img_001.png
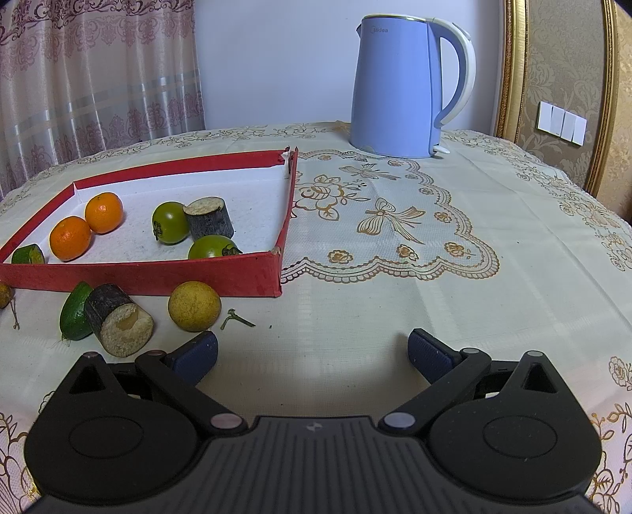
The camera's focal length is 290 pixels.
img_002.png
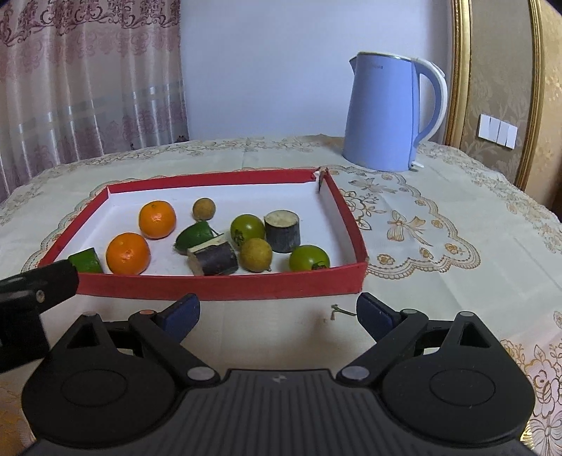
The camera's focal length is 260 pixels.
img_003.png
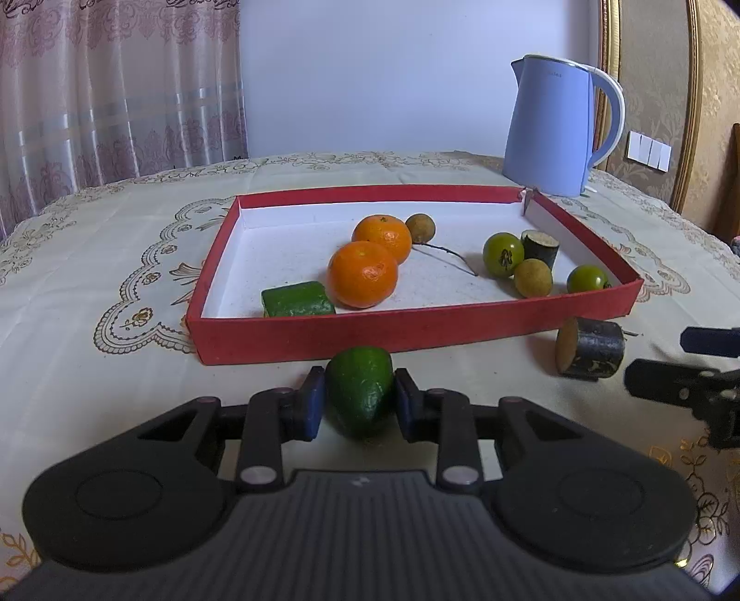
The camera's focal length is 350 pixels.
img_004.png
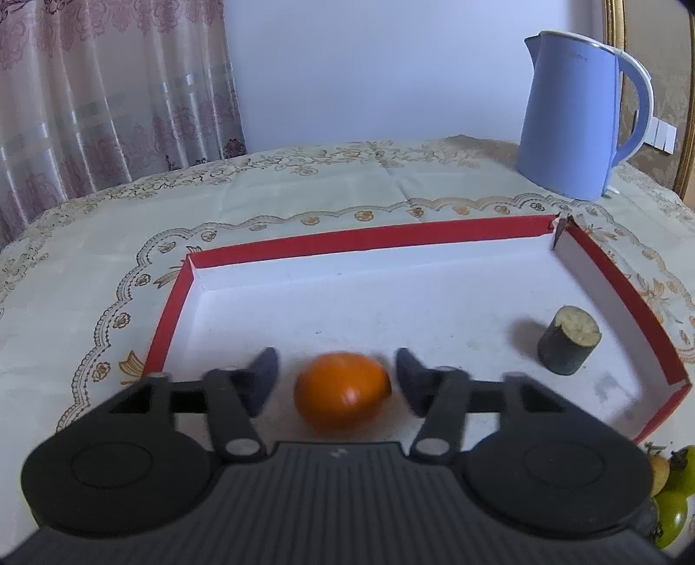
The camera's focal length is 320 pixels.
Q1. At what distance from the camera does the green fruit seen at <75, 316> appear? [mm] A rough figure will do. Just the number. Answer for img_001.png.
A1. 138

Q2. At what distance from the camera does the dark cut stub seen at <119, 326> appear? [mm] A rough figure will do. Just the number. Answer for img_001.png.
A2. 129

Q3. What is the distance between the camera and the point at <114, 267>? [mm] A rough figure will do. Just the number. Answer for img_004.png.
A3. 278

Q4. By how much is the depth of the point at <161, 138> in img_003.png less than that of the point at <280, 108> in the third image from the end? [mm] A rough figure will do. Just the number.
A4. 257

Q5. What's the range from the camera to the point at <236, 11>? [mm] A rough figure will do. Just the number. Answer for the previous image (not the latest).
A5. 897

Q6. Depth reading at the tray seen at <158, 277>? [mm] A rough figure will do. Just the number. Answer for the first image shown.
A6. 166

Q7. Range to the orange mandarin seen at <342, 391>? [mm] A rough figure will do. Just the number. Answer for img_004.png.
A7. 125

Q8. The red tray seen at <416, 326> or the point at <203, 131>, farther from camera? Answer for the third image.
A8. point at <203, 131>

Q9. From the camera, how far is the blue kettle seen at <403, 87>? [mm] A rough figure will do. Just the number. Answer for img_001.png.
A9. 360

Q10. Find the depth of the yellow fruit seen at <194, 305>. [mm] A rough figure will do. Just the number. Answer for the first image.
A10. 150

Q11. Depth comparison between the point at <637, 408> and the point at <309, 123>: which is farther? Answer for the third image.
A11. point at <309, 123>

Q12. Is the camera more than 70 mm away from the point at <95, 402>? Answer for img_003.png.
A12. Yep.

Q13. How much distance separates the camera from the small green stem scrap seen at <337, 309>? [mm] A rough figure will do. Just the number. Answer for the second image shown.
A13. 199

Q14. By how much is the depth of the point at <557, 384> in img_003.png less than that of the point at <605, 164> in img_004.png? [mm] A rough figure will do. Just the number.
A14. 154

